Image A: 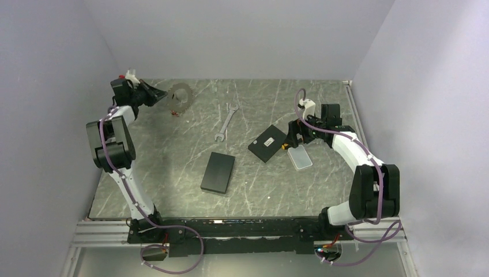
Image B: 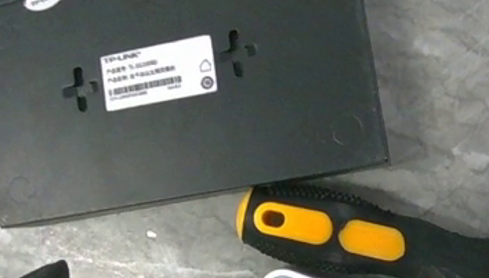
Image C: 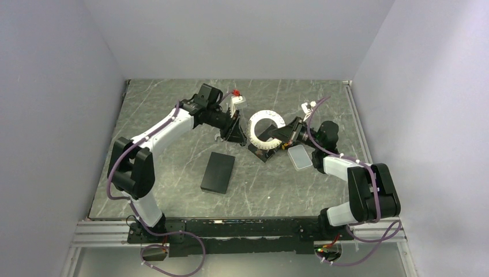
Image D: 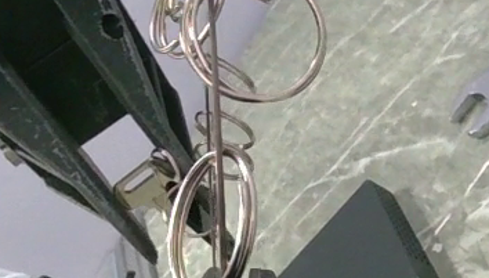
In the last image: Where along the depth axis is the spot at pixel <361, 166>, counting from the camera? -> 18.3 in
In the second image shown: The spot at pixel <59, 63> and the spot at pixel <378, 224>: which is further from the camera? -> The spot at pixel <59, 63>
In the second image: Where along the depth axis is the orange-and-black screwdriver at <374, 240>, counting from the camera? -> 8.1 in
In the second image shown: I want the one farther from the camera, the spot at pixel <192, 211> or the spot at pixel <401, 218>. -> The spot at pixel <192, 211>
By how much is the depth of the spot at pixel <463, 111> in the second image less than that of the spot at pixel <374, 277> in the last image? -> 5.0 in
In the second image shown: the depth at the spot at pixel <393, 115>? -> 9.2 in
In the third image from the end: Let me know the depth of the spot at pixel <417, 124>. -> 9.1 in
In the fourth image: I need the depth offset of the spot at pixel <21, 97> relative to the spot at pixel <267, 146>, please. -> -16.0 in
